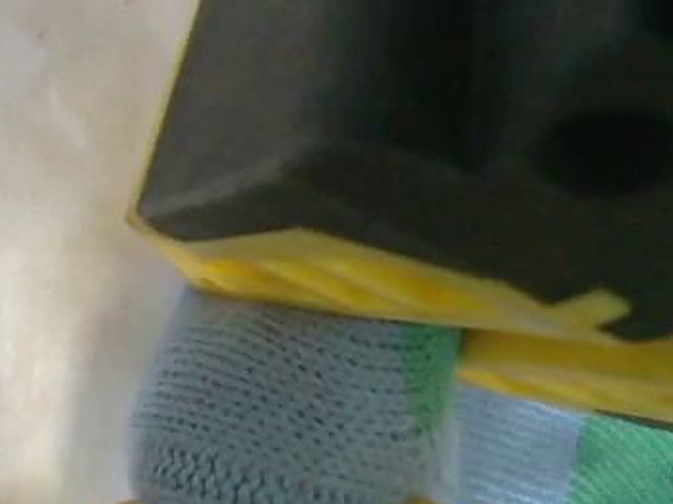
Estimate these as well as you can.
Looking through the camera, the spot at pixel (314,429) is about 7.2 cm away.
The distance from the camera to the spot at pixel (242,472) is 7.0 cm.
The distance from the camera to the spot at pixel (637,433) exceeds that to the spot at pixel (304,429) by 7.4 cm.
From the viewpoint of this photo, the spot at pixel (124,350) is 10.2 cm away.
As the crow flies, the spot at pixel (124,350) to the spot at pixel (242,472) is 3.9 cm.
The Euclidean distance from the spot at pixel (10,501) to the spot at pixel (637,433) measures 11.0 cm.
